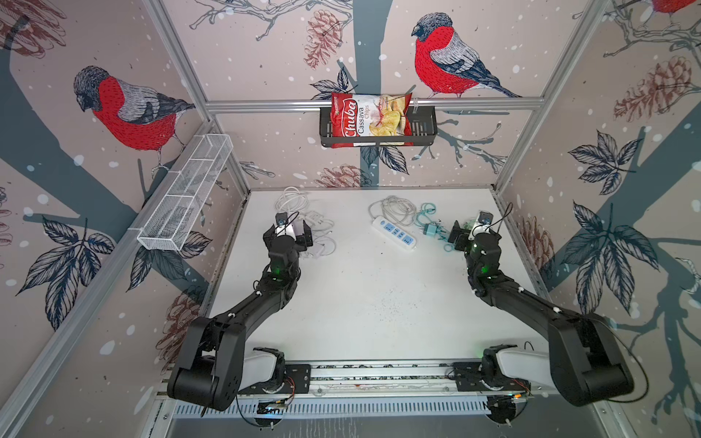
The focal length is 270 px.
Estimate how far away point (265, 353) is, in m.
0.630
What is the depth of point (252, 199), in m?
1.220
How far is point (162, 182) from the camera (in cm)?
75.5
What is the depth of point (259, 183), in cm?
126.6
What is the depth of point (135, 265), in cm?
67.6
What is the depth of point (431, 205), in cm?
118.2
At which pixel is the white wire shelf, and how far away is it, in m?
(171, 221), 0.723 m
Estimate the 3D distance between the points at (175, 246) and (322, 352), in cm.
51.7
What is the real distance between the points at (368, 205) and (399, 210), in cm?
14.0
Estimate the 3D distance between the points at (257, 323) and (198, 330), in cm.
11.7
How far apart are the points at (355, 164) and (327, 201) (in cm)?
21.3
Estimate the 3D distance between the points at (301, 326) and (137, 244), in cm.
51.3
